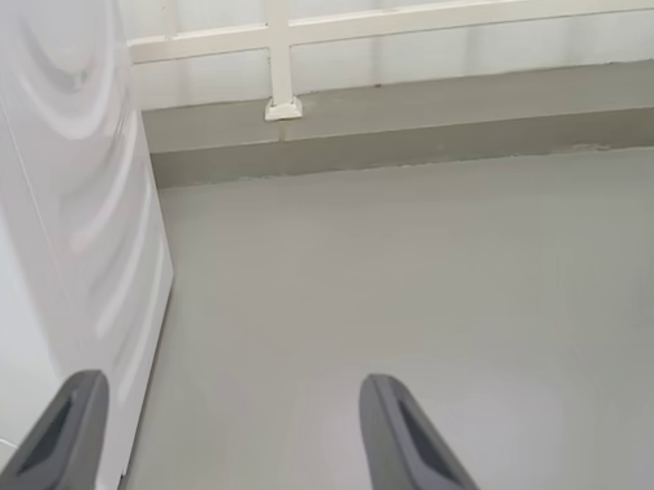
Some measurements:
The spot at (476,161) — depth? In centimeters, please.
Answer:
Approx. 121.6 cm
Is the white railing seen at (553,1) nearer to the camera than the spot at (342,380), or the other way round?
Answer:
The spot at (342,380)
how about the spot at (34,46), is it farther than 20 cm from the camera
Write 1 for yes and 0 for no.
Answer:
1
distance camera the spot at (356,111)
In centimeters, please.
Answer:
Approx. 128.7 cm
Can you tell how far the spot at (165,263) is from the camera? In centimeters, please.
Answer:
Approx. 88.3 cm
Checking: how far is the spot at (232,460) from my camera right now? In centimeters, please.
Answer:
Approx. 64.7 cm
